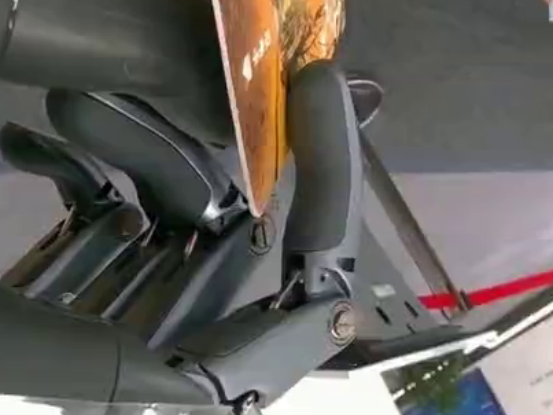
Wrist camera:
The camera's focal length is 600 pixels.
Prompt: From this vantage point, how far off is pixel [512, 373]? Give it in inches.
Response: Pixel [512, 373] sits about 269.1in away.

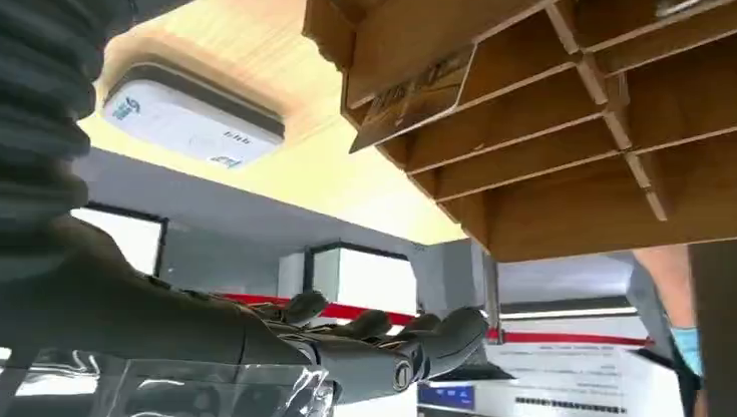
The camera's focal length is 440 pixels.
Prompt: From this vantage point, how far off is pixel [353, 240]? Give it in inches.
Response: Pixel [353, 240] sits about 145.2in away.

